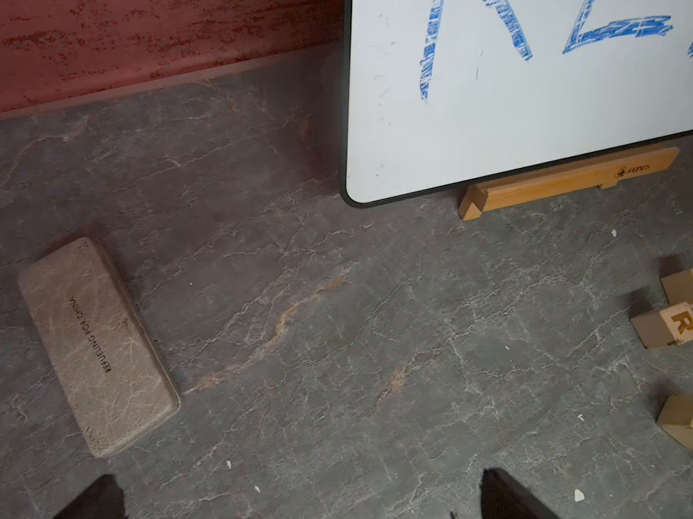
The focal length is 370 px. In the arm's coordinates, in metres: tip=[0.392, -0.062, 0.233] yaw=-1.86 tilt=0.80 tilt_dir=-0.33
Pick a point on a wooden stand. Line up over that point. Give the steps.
Wooden stand: pixel (603, 170)
Spot straight below the gripper: (293, 440)
Error right in the image: about 0.274 m
Error up in the image: about 0.209 m
Image right, in the arm's axes = (cos(yaw), sin(yaw)) = (cos(-1.86), sin(-1.86)) = (-0.285, -0.958)
Image up, in the arm's axes = (-sin(yaw), cos(yaw)) = (0.958, -0.285)
Move = error right * image right + error up * image up = 0.274 * (-0.285, -0.958) + 0.209 * (0.958, -0.285) = (0.122, -0.322) m
New position = tip + move = (0.392, -0.062) + (0.122, -0.322) = (0.514, -0.384) m
Distance to move = sqrt(0.122^2 + (-0.322)^2) = 0.344 m
Lined up before moving (within 0.02 m)? 0.344 >= 0.02, so no
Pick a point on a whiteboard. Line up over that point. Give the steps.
Whiteboard: pixel (517, 66)
Spot straight below the gripper: (293, 440)
Error right in the image: about 0.155 m
Error up in the image: about 0.234 m
Image right, in the arm's axes = (cos(yaw), sin(yaw)) = (cos(-1.86), sin(-1.86)) = (-0.285, -0.958)
Image up, in the arm's axes = (-sin(yaw), cos(yaw)) = (0.958, -0.285)
Move = error right * image right + error up * image up = 0.155 * (-0.285, -0.958) + 0.234 * (0.958, -0.285) = (0.180, -0.215) m
New position = tip + move = (0.392, -0.062) + (0.180, -0.215) = (0.572, -0.277) m
Distance to move = sqrt(0.180^2 + (-0.215)^2) = 0.280 m
Lined up before moving (within 0.02 m)? 0.280 >= 0.02, so no
